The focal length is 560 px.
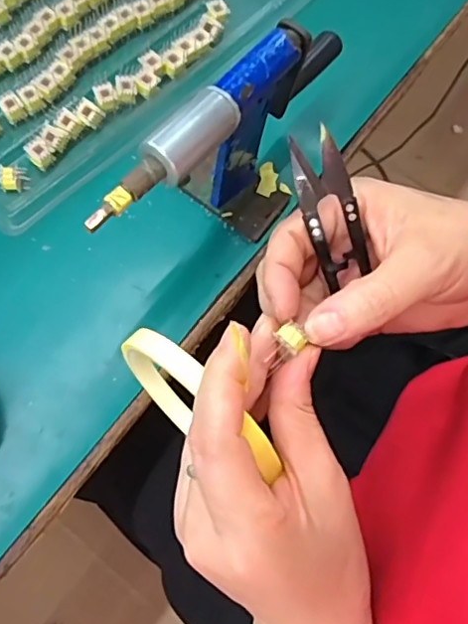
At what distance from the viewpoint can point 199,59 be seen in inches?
15.74

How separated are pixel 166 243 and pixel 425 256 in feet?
0.578

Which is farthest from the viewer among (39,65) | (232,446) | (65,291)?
(39,65)

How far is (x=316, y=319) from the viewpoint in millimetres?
238

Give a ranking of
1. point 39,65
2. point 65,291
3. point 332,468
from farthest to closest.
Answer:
point 39,65
point 65,291
point 332,468

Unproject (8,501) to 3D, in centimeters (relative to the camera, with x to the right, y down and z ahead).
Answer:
(-12.6, 10.5, 30.5)

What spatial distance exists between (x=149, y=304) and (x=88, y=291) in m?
0.040

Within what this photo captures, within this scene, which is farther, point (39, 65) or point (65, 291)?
point (39, 65)

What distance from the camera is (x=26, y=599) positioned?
89.9cm

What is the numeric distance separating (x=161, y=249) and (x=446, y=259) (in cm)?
18.3

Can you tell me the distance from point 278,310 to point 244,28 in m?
0.271

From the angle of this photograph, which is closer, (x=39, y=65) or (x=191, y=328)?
(x=191, y=328)

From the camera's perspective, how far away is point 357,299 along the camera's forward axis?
234 millimetres

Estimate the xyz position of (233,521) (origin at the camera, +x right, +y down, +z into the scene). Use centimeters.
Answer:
(-0.1, 7.0, 19.3)

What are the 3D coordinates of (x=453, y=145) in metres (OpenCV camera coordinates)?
(0.487, -0.377, 1.301)

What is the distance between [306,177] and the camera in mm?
243

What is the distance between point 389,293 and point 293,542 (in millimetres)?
101

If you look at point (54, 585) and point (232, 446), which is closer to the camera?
point (232, 446)

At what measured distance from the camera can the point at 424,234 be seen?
0.808ft

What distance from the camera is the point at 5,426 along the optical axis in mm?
318

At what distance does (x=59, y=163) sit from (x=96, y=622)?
0.860 metres

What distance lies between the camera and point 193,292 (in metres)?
0.358

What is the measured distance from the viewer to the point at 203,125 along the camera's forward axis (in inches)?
9.75
